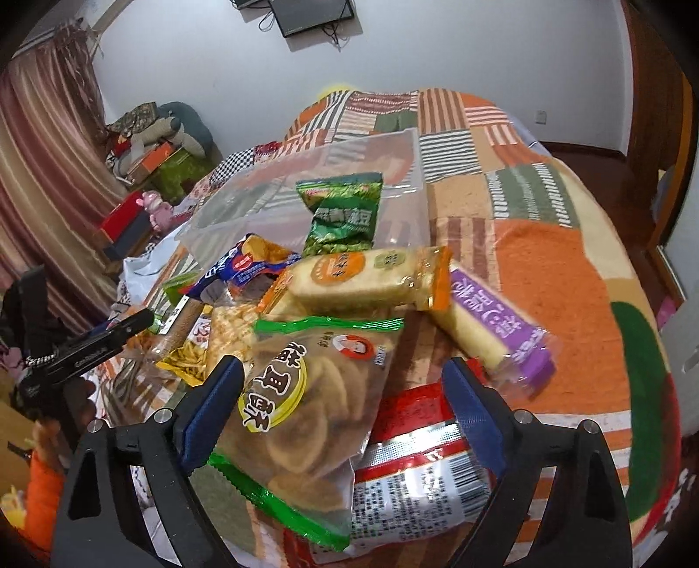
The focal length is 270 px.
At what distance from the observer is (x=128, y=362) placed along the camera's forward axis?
26.8 centimetres

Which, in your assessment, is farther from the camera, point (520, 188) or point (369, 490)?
point (520, 188)

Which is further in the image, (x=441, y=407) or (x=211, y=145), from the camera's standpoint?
(x=211, y=145)

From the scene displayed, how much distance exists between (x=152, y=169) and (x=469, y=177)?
1.64 metres

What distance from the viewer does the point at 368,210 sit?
0.547ft

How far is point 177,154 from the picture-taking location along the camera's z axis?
4.278 feet

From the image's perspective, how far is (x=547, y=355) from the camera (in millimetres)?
112

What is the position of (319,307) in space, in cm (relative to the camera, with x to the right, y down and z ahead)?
(-1.2, 1.0, 14.7)

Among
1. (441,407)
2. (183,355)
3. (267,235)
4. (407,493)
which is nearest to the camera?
(407,493)

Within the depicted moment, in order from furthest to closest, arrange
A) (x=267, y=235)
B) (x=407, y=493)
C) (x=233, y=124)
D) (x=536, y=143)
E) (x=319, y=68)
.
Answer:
(x=233, y=124) > (x=319, y=68) > (x=536, y=143) > (x=267, y=235) > (x=407, y=493)

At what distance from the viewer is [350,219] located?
0.544ft

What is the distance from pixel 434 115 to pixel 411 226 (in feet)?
1.82

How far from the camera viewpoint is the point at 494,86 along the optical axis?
1043mm

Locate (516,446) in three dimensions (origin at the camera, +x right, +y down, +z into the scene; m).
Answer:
(0.049, 0.044, 0.055)

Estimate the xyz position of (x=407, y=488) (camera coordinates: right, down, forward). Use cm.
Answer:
(2.6, 7.9, 8.4)

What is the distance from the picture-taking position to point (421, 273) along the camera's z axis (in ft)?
0.42

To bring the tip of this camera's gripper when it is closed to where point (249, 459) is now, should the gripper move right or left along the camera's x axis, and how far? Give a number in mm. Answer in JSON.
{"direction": "left", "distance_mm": 36}

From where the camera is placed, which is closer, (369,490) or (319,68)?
(369,490)

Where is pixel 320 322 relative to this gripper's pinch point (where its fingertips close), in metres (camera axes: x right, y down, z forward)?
(-0.011, -0.021, 0.000)

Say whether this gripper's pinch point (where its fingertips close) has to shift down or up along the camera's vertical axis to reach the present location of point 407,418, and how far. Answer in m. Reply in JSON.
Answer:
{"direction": "down", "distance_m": 0.021}

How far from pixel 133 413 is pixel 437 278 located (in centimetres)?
29.2

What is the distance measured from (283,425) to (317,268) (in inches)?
3.51

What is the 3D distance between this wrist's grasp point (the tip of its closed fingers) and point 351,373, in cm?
2.6

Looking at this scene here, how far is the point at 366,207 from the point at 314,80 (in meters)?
1.55

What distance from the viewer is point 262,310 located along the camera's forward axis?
0.504ft

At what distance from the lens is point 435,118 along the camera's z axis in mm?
536

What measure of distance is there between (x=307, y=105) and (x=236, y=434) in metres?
1.70
